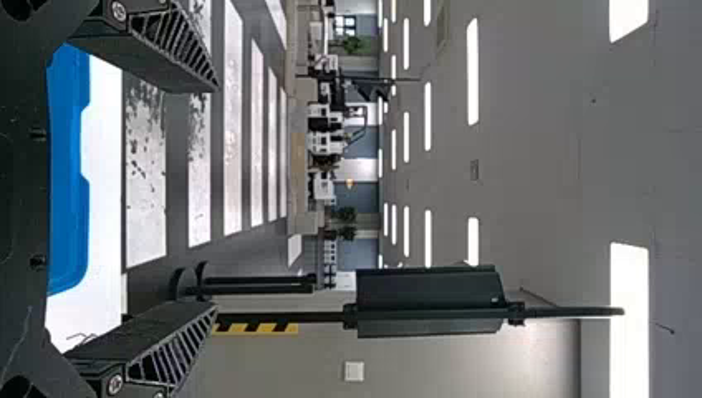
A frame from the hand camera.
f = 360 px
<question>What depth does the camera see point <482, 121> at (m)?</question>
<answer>about 4.18 m</answer>
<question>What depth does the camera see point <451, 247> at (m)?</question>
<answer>about 5.32 m</answer>
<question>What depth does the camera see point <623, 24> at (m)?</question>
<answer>about 2.02 m</answer>
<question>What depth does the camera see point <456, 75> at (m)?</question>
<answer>about 5.17 m</answer>
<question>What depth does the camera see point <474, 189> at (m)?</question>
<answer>about 4.44 m</answer>
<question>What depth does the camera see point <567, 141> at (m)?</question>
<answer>about 2.58 m</answer>
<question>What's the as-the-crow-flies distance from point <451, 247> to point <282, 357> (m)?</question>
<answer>about 3.53 m</answer>
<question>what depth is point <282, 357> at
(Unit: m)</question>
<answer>about 2.38 m</answer>
